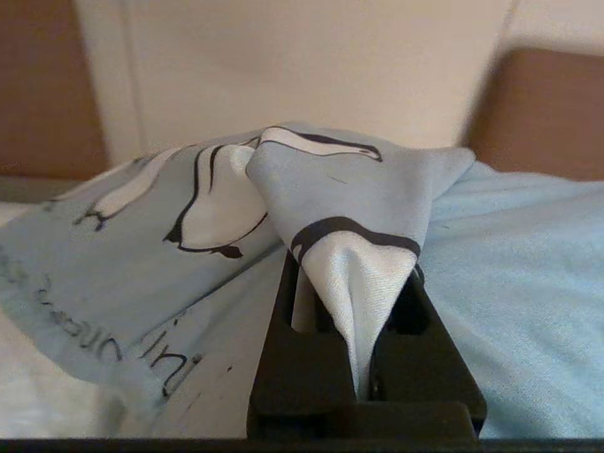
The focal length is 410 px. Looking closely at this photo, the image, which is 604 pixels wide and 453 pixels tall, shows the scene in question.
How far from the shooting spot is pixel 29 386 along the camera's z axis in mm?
466

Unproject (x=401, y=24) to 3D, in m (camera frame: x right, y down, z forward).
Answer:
(0.140, -0.284, 0.568)

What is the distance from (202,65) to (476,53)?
404 millimetres

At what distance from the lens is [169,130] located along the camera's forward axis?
2.200 feet

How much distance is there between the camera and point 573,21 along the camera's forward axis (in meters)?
0.555

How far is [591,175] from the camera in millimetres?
663

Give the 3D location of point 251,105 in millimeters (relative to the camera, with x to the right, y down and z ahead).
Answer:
(-79, -190, 644)

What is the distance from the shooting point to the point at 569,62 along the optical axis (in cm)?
57.4

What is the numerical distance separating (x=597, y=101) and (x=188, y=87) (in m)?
0.618

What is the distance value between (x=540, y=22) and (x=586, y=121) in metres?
0.171

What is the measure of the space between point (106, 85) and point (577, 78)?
700 mm

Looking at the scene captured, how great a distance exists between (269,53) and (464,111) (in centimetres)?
31.7

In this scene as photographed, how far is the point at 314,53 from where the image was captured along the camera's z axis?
59.5cm

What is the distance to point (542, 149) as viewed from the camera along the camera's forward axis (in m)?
0.647

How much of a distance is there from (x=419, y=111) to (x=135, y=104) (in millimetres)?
448

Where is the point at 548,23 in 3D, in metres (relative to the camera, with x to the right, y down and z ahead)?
(0.345, -0.284, 0.558)

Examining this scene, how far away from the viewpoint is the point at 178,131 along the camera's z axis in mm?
671

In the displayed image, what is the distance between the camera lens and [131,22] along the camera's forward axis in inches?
22.33
